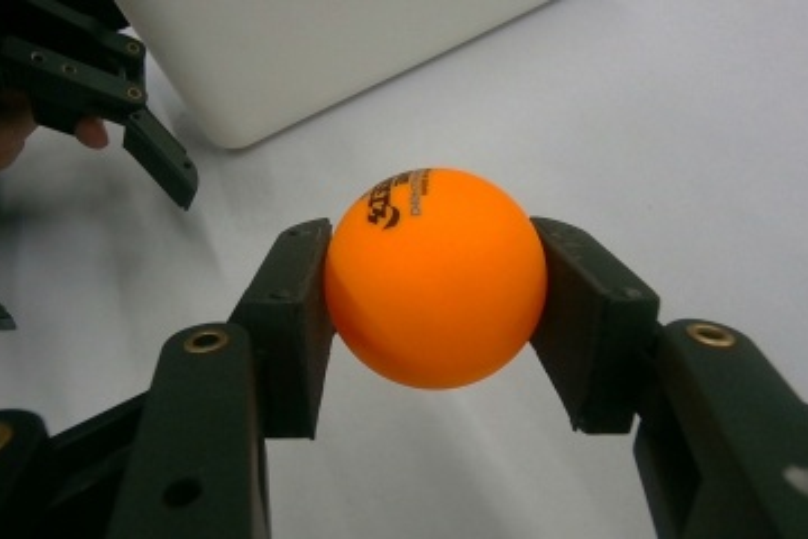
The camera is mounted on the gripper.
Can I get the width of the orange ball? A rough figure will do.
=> 4 centimetres
